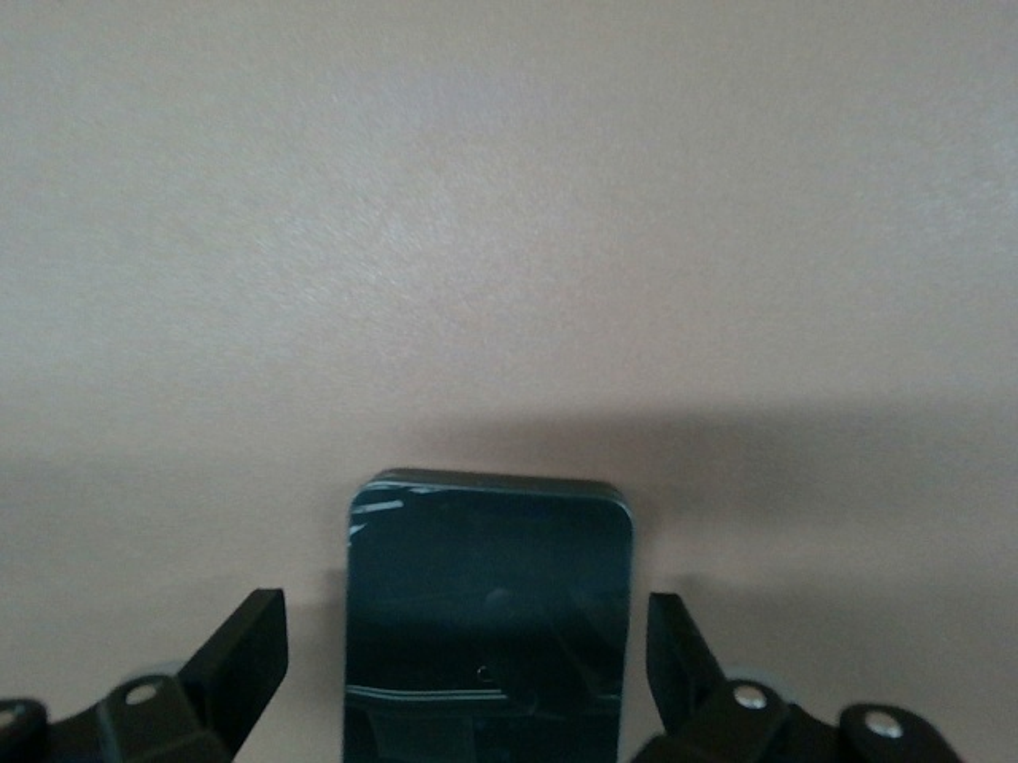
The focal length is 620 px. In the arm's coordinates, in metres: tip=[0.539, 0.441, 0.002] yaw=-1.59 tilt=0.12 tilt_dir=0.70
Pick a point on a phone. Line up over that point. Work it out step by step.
Phone: at (489, 612)
Going straight down, the gripper lands at: (472, 607)
Offset right in the image ≈ 0.005 m
Offset up in the image ≈ 0.001 m
Image right, in the arm's axes = (cos(yaw), sin(yaw)) = (cos(-1.59), sin(-1.59)) = (-0.019, -1.000)
Image up, in the arm's axes = (-sin(yaw), cos(yaw)) = (1.000, -0.019)
Move = offset right × image right + offset up × image up = 0.005 × (-0.019, -1.000) + 0.001 × (1.000, -0.019) = (0.001, -0.005) m
Target = tip + move = (0.539, 0.441) + (0.001, -0.005) = (0.540, 0.436) m
Length of the move = √(0.001² + (-0.005)²) = 0.005 m
Already lined up (within 0.02 m)? 0.005 < 0.02, so yes
